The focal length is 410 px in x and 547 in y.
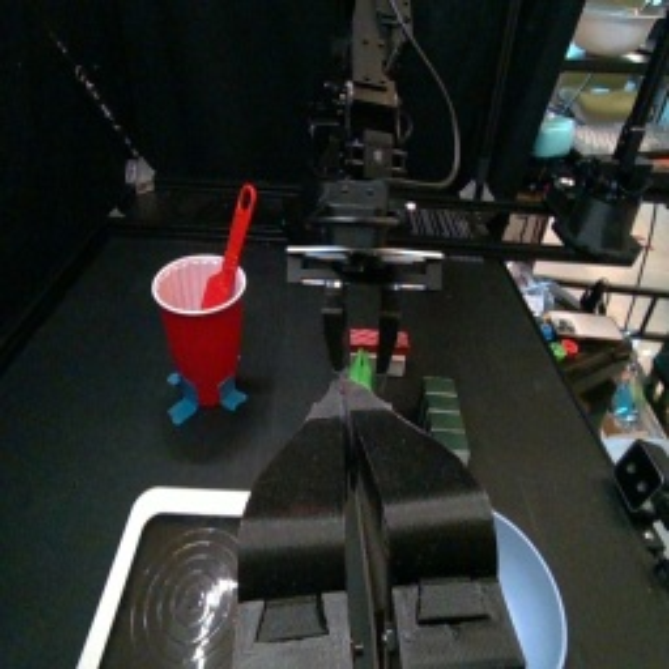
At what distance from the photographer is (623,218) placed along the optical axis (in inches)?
28.25

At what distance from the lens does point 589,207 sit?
737 mm

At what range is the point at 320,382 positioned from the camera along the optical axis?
0.551 m

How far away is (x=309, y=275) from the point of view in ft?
1.186

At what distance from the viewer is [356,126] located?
1.350 feet

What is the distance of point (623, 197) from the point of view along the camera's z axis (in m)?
0.700

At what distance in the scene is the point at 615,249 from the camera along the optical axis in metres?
0.739
